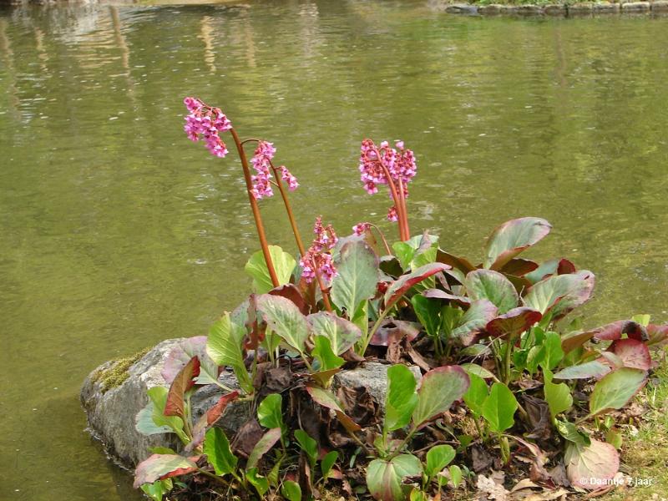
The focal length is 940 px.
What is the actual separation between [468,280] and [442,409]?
1.88 feet

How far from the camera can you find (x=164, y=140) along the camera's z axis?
929 centimetres

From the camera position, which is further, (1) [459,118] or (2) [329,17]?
(2) [329,17]

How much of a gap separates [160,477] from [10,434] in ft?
4.64

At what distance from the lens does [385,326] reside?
11.3 ft

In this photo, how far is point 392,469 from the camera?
9.52ft

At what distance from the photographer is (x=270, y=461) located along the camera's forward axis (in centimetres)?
317

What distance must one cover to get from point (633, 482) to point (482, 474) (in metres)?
0.47

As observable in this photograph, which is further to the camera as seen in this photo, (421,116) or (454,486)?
(421,116)

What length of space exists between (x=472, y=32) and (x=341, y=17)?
164 inches

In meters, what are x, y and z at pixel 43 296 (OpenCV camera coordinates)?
(-1.72, 0.27, 5.57)

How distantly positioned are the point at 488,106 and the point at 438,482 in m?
7.42

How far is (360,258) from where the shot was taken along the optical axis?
336 centimetres

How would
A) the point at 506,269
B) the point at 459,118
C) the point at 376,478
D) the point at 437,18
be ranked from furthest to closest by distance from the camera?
the point at 437,18, the point at 459,118, the point at 506,269, the point at 376,478

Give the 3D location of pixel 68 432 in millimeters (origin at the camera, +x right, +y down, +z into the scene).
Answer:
(-1143, 784, 4047)

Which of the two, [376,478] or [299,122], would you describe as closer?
[376,478]

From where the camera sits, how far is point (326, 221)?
6586 millimetres

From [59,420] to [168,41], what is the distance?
1388 cm

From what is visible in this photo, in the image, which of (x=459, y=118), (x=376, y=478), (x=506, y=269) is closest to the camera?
(x=376, y=478)

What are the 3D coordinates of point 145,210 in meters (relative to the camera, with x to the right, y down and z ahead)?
(-1.43, -0.31, 7.12)

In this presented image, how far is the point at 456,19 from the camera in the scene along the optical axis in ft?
60.1

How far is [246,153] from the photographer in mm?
8641

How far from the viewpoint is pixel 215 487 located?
10.3ft
